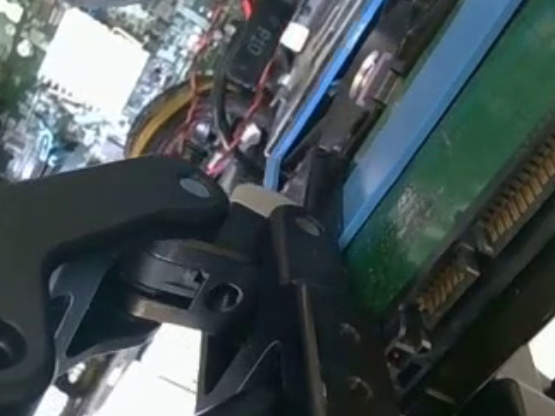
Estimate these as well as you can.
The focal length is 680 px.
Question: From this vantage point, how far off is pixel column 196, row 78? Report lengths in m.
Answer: 0.313 meters

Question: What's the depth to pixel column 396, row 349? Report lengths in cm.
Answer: 10.6 centimeters

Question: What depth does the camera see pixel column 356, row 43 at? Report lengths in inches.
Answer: 6.7 inches

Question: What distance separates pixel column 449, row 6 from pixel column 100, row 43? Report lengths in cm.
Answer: 25.8 centimeters

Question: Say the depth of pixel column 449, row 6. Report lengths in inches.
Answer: 5.5 inches

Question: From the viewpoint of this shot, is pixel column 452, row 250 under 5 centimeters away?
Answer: no

